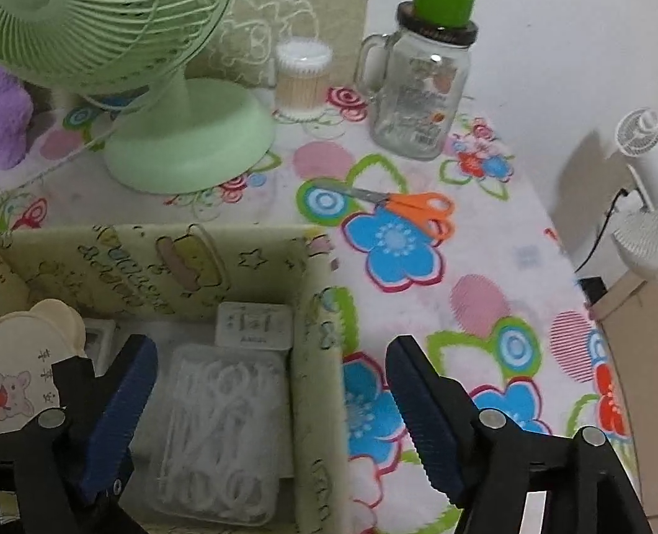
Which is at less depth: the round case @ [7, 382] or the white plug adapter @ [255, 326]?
the round case

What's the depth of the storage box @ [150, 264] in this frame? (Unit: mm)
The depth is 181 mm.

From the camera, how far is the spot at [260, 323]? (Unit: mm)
197 mm, roughly.

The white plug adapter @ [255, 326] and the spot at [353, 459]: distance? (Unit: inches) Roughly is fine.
Close to 4 in.

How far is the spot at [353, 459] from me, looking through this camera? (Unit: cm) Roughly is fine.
Roughly 21 cm.

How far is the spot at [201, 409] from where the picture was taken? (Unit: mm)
That's 170 mm.

